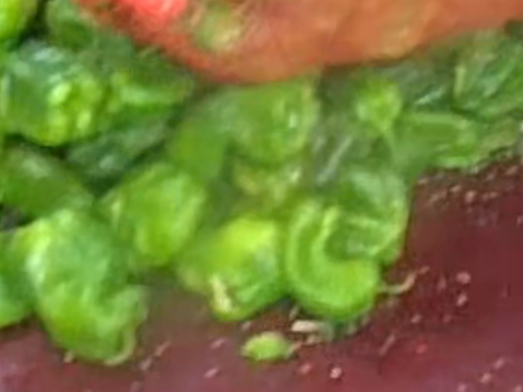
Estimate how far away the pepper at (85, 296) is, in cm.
86.2
